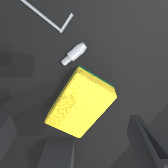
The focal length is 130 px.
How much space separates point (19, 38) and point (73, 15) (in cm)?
7.5

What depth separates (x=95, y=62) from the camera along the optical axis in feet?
0.576

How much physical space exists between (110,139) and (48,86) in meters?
0.155

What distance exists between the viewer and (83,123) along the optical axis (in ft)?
0.619

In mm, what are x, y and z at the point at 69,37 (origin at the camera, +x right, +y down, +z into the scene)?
(-18, -58, 162)

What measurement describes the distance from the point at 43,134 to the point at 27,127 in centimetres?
3.1

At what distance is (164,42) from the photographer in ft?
0.522

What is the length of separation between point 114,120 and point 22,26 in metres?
0.196

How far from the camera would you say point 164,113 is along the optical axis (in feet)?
3.381

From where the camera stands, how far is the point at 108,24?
153 millimetres

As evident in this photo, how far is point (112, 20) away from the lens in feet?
0.494

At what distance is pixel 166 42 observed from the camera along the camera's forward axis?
15.9cm

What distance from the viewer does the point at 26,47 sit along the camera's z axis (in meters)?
0.170

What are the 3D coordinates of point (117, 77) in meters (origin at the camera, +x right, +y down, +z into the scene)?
(0.048, -0.010, 0.184)

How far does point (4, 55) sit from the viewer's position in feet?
0.579

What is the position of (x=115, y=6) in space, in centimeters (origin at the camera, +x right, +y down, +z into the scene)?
(3.5, -8.7, 14.4)

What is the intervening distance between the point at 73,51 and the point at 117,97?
0.098 meters
